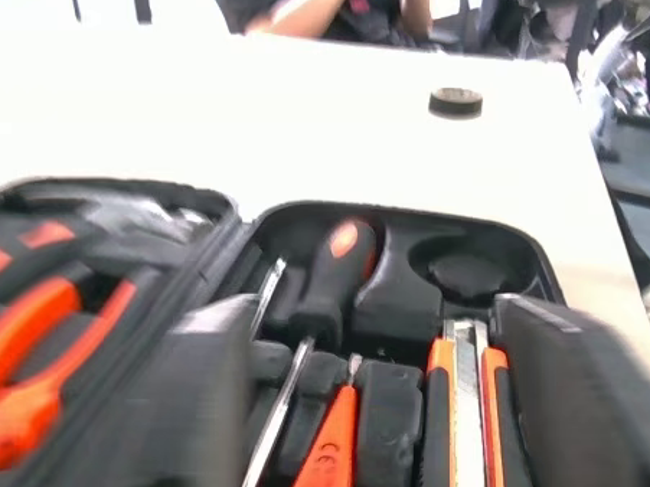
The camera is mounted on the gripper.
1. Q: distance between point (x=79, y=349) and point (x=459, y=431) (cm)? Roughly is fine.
13 centimeters.
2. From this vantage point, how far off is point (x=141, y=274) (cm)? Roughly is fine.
24 centimeters.
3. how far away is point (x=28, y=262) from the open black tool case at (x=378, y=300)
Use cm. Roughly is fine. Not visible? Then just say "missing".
15 centimeters.
